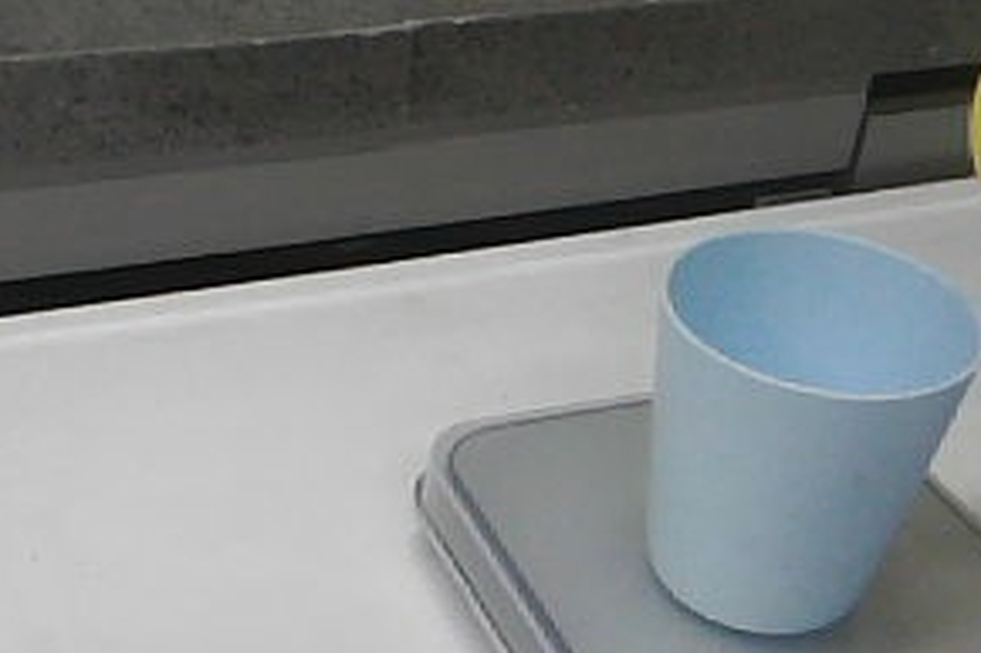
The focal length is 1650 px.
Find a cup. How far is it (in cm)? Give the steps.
Position in the image: (816, 356)
Opposite edges: (699, 610), (856, 243)
Span in the image = √((856 − 699)² + (610 − 243)²) = 399 px
Real span ≈ 10.0 cm
Distance = focal length × real span ÷ span in the image = 1650 × 10.0 ÷ 399 = 41.4 cm
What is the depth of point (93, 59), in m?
0.536
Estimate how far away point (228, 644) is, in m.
0.459
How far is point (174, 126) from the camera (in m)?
0.560
